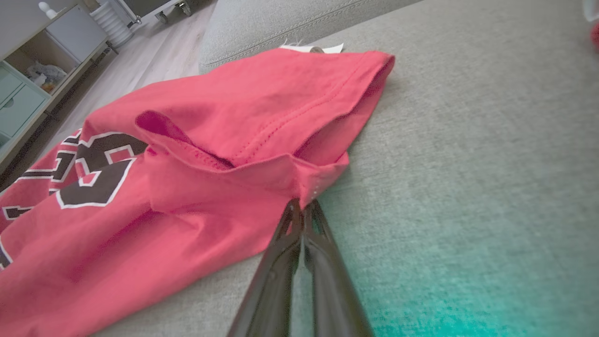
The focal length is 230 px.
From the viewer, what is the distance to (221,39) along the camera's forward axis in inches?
15.41

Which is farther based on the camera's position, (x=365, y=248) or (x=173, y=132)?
(x=173, y=132)

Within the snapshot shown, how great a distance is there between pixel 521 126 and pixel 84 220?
23.0 cm

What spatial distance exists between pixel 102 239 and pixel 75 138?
0.369 ft

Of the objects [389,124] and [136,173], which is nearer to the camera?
[389,124]

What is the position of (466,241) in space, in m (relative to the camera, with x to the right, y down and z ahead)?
(0.060, 0.019, 0.081)

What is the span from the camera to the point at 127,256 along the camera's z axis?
12.5 centimetres

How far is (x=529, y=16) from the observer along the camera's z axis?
0.445 feet

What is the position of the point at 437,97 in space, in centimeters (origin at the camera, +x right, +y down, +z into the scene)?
(7.3, -4.8, 12.1)

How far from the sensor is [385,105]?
5.12 inches

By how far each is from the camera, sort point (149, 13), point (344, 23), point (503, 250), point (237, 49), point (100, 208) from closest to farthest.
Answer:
point (503, 250) → point (100, 208) → point (344, 23) → point (237, 49) → point (149, 13)

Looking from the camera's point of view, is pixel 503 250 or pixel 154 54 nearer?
pixel 503 250

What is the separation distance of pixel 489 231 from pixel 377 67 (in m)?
0.099

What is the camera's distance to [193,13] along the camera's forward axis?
199.8 centimetres

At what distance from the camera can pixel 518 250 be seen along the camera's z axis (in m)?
0.075

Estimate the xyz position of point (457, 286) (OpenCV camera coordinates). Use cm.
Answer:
(5.3, 3.3, 7.6)

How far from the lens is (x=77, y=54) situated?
1848mm

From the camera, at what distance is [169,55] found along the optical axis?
159.0cm

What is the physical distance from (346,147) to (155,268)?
0.113m

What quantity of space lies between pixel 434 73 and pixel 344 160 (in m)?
0.080

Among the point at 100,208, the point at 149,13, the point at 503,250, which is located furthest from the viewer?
the point at 149,13

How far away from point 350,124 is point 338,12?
30.7 centimetres

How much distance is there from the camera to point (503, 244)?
0.077m
